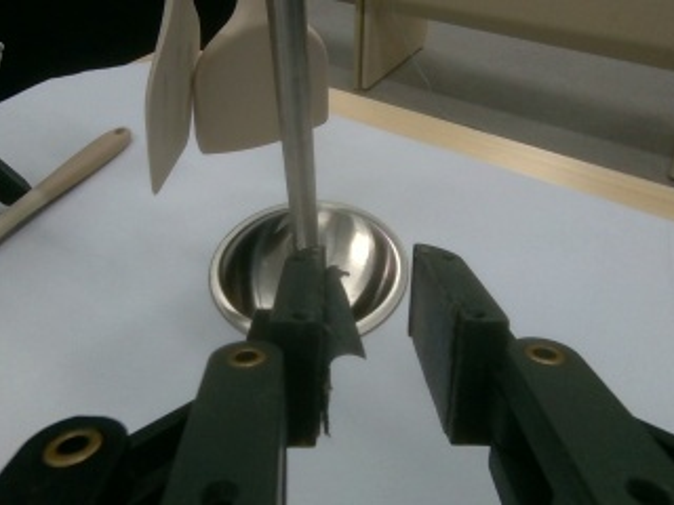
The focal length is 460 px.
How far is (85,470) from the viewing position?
0.053m

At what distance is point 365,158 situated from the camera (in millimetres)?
440

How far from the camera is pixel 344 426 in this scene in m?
0.257

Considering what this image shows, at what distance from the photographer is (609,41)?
1330mm

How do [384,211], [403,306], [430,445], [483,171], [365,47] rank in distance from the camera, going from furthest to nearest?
1. [365,47]
2. [483,171]
3. [384,211]
4. [403,306]
5. [430,445]

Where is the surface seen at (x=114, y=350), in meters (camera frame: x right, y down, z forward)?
(-0.144, 0.063, 0.292)

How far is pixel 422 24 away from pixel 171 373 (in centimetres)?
208.0

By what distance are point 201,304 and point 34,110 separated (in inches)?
14.15

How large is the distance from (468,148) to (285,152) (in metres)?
0.281

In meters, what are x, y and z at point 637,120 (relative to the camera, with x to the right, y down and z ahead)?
(1.111, -0.488, 1.708)

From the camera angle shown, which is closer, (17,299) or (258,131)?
(258,131)

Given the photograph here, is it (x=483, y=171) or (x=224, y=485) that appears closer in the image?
(x=224, y=485)

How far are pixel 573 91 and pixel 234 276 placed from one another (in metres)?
1.960

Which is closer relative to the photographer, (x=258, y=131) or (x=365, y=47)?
(x=258, y=131)

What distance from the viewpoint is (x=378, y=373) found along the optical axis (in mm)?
280

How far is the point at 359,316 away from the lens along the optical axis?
0.308 m

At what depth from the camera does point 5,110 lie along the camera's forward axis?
0.499 metres

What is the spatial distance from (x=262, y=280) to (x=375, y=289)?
8.1 centimetres

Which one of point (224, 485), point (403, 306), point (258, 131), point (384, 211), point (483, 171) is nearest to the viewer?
point (224, 485)

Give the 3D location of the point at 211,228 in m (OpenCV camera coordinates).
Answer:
(-0.103, -0.020, 0.373)

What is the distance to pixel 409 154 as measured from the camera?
447 millimetres

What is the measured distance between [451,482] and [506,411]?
0.631 feet

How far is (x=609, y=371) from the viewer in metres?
0.283
